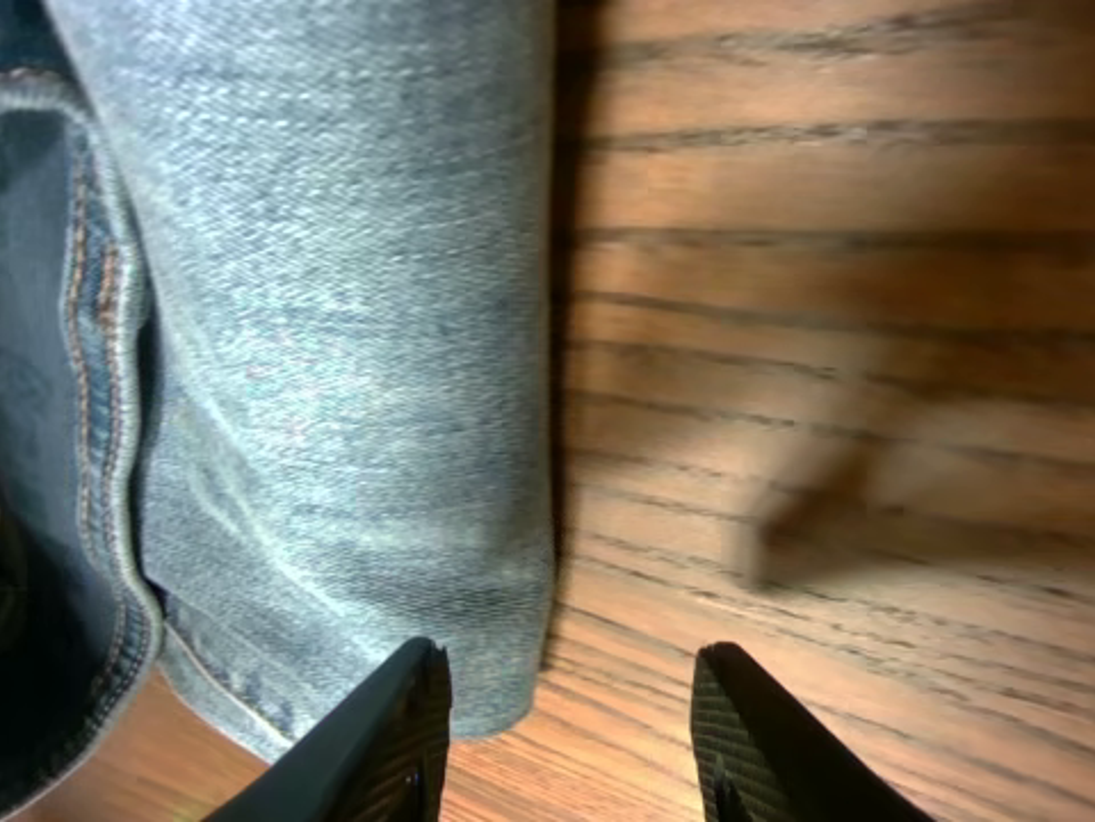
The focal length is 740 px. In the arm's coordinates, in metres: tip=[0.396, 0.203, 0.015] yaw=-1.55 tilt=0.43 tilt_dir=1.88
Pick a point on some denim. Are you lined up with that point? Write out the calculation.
Denim: pixel (147, 197)
Spot straight below the gripper: (627, 567)
Error right in the image ≈ -0.050 m
Error up in the image ≈ 0.056 m
Image right, in the arm's axes = (cos(yaw), sin(yaw)) = (cos(-1.55), sin(-1.55)) = (0.021, -1.000)
Image up, in the arm's axes = (-sin(yaw), cos(yaw)) = (1.000, 0.021)
Move = error right · image right + error up · image up = -0.050 · (0.021, -1.000) + 0.056 · (1.000, 0.021) = (0.055, 0.051) m
Goal = tip + move = (0.396, 0.203) + (0.055, 0.051) = (0.451, 0.254) m
Distance to move = √(0.055² + 0.051²) = 0.075 m
Lined up (within 0.02 m)? 0.075 ≥ 0.02, so no
